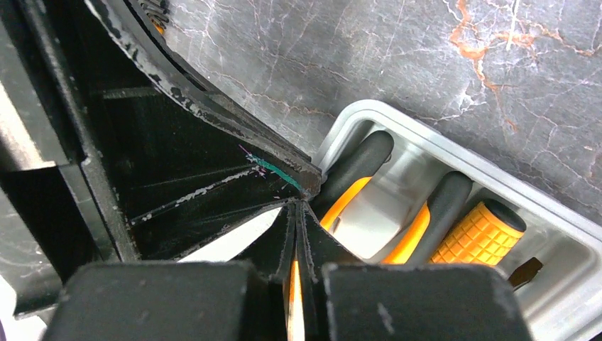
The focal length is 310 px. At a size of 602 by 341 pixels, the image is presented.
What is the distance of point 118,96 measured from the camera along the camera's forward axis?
8.0 cm

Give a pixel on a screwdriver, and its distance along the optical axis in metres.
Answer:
(483, 231), 0.125 metres

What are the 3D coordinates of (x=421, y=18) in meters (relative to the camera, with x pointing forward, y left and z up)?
(0.132, -0.053, 0.066)

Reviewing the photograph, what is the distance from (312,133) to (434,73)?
0.214ft

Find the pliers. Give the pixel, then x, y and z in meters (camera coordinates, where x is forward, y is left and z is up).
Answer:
(360,162), at (0.133, -0.027, 0.004)

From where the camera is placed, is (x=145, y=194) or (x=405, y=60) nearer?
(x=145, y=194)

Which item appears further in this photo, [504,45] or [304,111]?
[304,111]

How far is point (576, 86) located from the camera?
4.71 inches

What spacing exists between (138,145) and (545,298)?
16.4 cm

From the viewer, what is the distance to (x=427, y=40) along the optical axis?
0.438ft

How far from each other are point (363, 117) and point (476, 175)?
0.050m

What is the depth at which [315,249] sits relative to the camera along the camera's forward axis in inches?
3.42

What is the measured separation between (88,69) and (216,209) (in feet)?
0.210

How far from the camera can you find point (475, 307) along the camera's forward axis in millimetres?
31

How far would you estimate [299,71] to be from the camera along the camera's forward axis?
0.517 feet

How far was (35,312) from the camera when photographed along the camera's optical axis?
0.260ft

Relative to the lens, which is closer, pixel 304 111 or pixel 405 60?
pixel 405 60

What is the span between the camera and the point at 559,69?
0.120m

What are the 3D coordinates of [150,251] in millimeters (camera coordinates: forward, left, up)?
(106, 52, -28)
